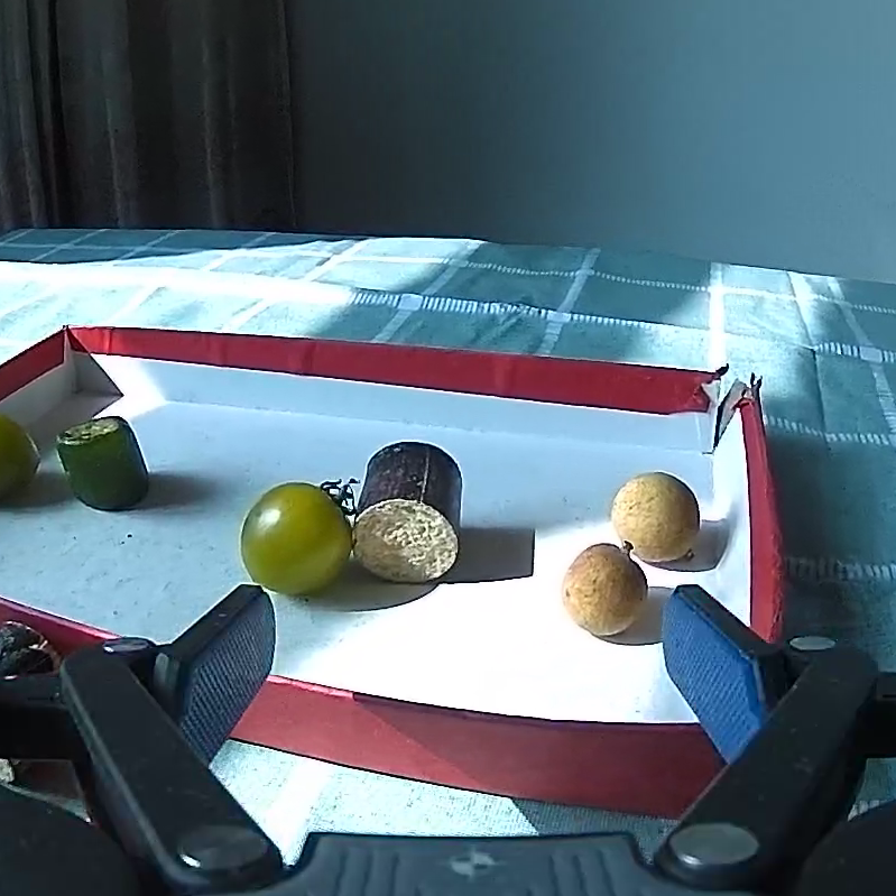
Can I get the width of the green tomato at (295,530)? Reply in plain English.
It's about 3.5 cm across.
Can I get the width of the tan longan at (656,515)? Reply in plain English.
It's about 2.9 cm across.
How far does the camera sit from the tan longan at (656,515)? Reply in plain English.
Its depth is about 26.3 cm.
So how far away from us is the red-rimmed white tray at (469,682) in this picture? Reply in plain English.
22.9 cm, roughly.
